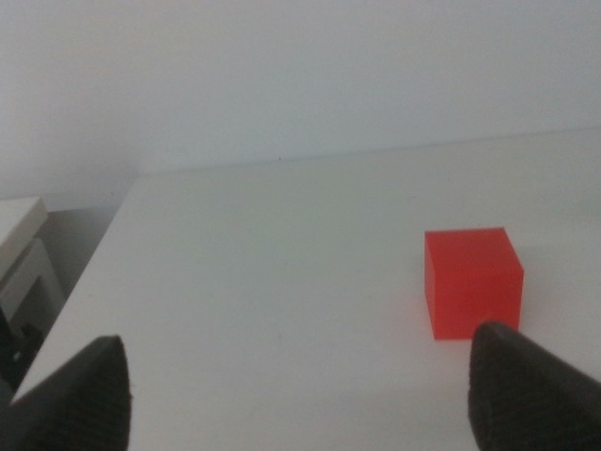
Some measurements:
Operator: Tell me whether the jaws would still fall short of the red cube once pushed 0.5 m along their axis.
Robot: No.
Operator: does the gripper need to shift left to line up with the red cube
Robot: No.
